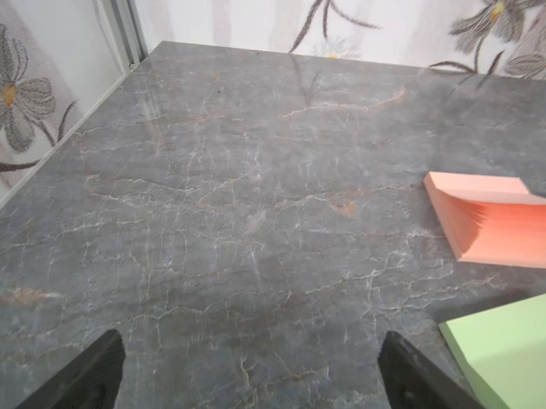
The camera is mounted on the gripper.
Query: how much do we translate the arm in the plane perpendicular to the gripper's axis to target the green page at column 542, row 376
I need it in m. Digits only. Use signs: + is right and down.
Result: 0.157, 0.056
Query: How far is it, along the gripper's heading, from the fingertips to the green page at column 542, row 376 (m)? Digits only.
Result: 0.022
